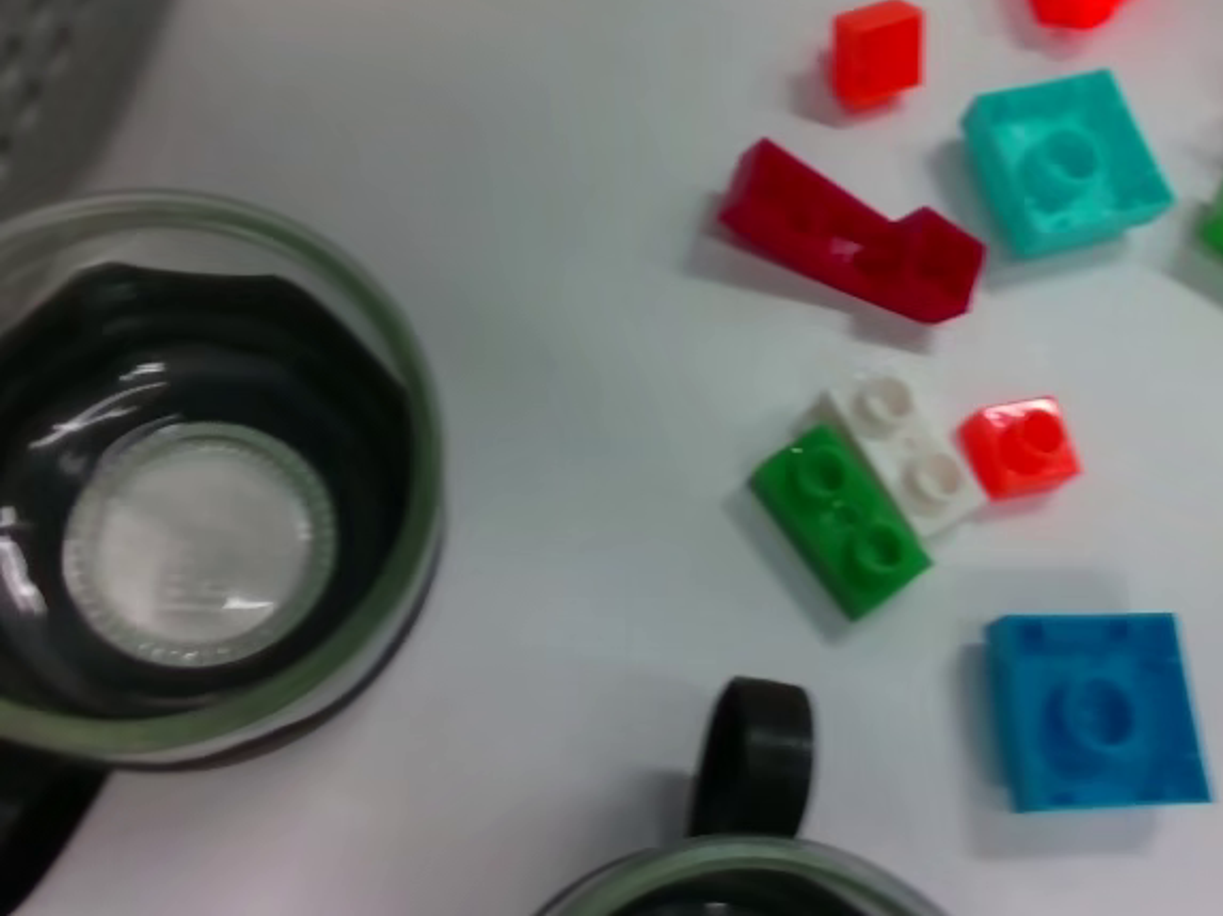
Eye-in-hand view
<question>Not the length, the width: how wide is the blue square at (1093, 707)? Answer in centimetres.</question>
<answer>About 3.3 centimetres</answer>
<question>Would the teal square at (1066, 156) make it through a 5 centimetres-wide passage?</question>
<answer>Yes</answer>
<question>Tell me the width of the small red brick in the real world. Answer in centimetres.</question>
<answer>About 1.8 centimetres</answer>
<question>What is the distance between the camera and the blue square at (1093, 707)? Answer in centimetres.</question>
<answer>About 21.8 centimetres</answer>
